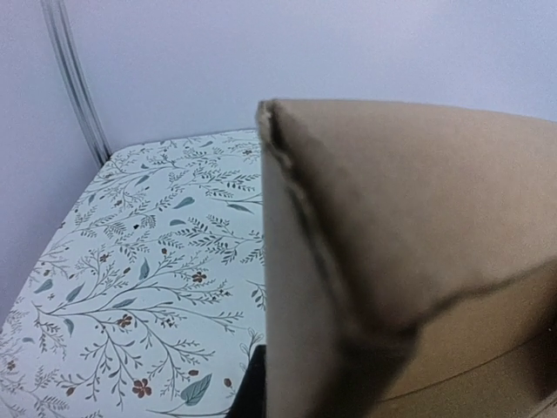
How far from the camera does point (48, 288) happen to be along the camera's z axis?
28.9cm

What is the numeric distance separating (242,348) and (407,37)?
0.526m

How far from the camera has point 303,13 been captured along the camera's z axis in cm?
41.6

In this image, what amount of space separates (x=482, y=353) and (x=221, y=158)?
17.05 inches

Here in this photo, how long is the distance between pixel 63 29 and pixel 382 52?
589 mm

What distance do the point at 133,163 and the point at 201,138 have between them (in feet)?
0.453

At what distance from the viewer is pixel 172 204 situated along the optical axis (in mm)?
395

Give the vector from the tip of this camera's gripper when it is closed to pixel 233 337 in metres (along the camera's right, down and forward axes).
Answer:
(-0.037, 0.062, 0.145)

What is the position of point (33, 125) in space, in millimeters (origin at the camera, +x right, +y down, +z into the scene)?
(-411, -134, 375)

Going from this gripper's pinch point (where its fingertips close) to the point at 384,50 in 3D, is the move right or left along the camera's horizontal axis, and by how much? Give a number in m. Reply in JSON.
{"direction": "right", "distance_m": 0.188}

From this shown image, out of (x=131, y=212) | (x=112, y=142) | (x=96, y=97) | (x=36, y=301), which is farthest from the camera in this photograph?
(x=112, y=142)

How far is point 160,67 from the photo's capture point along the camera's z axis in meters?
0.473

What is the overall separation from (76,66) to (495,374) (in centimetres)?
72.9

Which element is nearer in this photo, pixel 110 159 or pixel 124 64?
pixel 124 64

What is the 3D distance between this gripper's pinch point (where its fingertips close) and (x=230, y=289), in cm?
19.4

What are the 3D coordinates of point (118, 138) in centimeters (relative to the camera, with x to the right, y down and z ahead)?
(-33.5, -14.0, 56.3)

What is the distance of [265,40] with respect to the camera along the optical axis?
1.467 feet

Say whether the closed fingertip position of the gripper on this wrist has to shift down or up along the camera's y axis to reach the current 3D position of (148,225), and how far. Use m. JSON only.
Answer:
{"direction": "up", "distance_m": 0.026}

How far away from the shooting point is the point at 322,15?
1.365 feet

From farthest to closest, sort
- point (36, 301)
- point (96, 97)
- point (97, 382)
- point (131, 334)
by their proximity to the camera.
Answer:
point (96, 97) > point (36, 301) > point (131, 334) > point (97, 382)

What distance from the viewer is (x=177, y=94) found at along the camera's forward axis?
1.663 feet

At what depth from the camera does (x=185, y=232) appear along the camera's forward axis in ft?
1.137

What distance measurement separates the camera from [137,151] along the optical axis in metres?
0.541

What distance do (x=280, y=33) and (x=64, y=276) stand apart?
0.485 meters

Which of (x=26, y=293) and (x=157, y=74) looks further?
(x=157, y=74)

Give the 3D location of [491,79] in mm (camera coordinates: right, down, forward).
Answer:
(434, -252, 454)

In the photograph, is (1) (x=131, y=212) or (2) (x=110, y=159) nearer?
(1) (x=131, y=212)
